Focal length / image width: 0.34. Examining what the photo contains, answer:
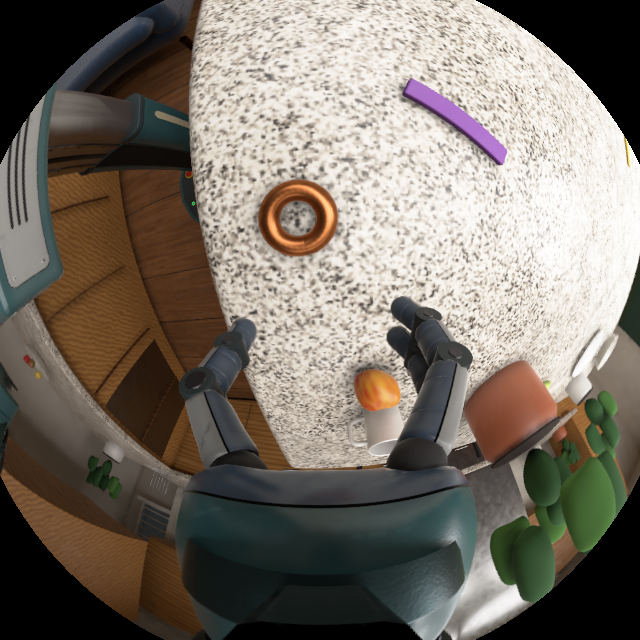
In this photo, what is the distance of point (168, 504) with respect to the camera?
4.236ft

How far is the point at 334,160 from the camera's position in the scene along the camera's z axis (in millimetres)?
188

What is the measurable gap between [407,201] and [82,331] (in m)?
1.496

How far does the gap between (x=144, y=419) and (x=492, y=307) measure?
1.892 metres

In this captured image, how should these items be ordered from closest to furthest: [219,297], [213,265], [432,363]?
[432,363], [213,265], [219,297]

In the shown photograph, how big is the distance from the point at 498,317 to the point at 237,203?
0.449 m

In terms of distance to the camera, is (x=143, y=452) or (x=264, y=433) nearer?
(x=143, y=452)

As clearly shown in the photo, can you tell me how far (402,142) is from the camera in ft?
0.561

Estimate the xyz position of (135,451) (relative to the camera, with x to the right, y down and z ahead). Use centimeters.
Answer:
(-128.1, 91.3, 88.9)

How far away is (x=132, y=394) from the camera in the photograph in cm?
100.2

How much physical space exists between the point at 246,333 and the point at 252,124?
0.769 ft

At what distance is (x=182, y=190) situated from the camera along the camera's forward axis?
75.4 centimetres

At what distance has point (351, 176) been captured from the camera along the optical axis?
7.81 inches

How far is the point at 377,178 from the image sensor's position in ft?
0.650

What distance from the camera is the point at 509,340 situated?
1.069 ft

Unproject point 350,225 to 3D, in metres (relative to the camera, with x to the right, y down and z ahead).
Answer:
(0.035, -0.109, 0.230)

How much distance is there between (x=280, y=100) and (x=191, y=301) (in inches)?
59.29

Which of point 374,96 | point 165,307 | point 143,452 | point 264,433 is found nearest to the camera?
point 374,96

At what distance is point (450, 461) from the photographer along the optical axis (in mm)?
1132

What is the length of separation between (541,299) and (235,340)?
529mm

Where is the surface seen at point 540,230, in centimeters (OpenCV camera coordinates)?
(37.4, -15.2, 20.1)

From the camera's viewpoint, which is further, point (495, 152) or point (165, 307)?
point (165, 307)

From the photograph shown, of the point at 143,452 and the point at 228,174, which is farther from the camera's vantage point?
the point at 143,452
